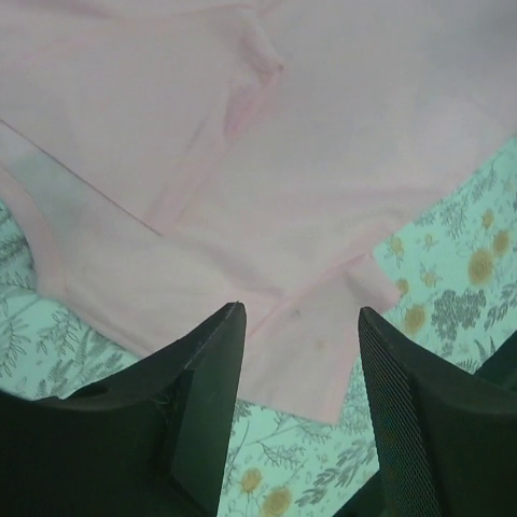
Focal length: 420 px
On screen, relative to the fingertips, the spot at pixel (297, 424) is lower.
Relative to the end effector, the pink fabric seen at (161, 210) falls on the left.
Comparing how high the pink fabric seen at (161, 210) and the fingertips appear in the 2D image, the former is higher.
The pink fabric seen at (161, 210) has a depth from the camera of 29 centimetres.
